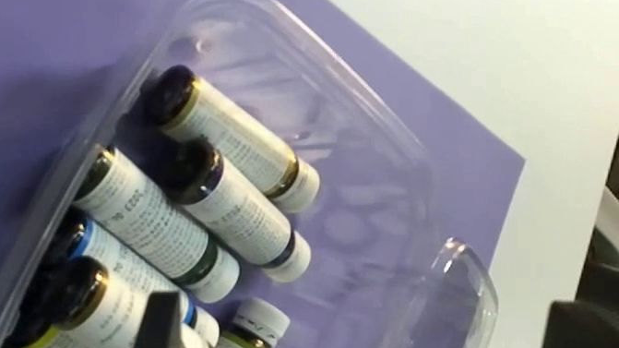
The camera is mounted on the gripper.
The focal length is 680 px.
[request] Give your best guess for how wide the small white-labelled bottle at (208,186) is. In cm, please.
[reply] 2.2 centimetres
